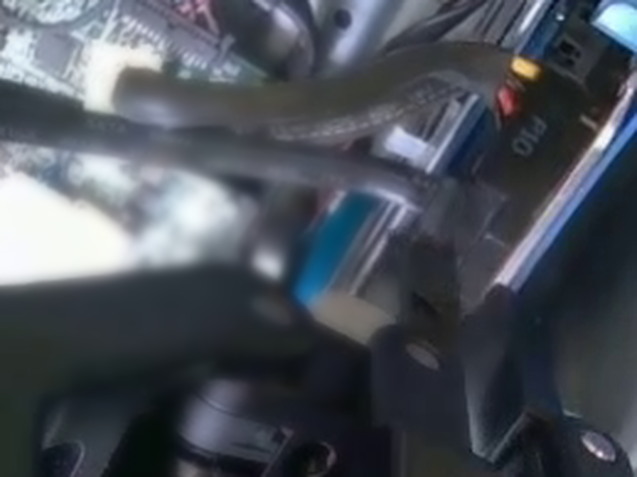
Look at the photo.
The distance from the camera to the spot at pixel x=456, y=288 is 14 cm.
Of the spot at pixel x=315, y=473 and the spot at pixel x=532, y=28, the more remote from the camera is the spot at pixel x=532, y=28.
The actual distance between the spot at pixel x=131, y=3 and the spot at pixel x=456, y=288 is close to 20 cm.
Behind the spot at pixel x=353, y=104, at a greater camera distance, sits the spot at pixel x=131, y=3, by 16 cm.
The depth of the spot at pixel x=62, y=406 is 8 cm.
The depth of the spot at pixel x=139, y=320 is 10 cm.
